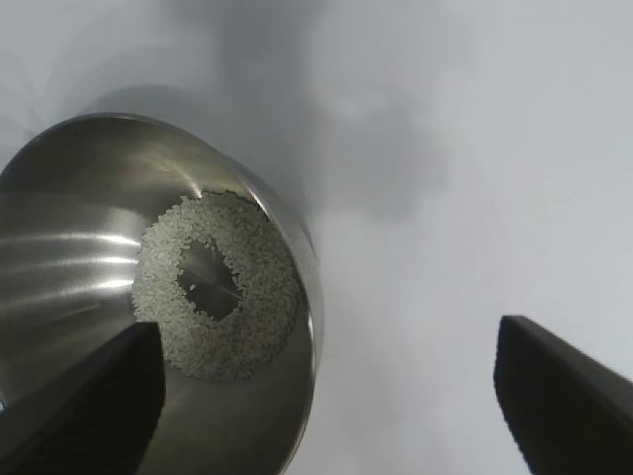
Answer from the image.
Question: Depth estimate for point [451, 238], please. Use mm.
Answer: around 283 millimeters

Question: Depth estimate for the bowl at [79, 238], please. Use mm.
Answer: around 289 millimeters

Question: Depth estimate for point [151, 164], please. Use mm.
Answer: around 281 millimeters

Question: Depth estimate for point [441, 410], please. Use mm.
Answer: around 288 millimeters

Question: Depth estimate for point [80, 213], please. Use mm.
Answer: around 282 millimeters

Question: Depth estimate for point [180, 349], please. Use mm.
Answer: around 317 millimeters

